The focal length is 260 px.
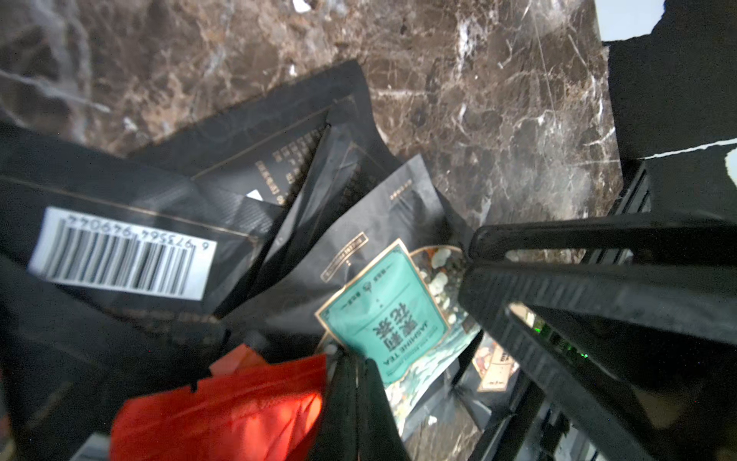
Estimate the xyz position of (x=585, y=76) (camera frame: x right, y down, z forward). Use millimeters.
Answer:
(208, -128, 239)

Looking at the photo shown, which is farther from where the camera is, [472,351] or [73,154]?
[472,351]

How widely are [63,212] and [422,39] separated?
0.147m

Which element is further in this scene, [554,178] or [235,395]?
[554,178]

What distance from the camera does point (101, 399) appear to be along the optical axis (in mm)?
64

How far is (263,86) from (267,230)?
46 millimetres

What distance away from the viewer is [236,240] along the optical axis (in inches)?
3.28

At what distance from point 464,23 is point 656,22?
32.1 centimetres

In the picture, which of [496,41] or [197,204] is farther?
[496,41]

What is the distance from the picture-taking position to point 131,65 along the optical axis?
0.229 ft

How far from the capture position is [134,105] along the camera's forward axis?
0.231ft

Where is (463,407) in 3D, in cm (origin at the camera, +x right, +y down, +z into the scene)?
(5.8, 9.7, 14.6)

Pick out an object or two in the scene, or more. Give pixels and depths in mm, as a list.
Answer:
- orange-red sachet (222,407): 66 mm
- teal-labelled tea bag (384,307): 93 mm

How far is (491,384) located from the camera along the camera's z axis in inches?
5.73

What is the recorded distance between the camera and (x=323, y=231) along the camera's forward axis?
99mm

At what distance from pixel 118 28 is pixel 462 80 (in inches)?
5.74

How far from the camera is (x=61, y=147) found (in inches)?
2.41

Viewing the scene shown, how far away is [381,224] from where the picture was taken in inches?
3.65
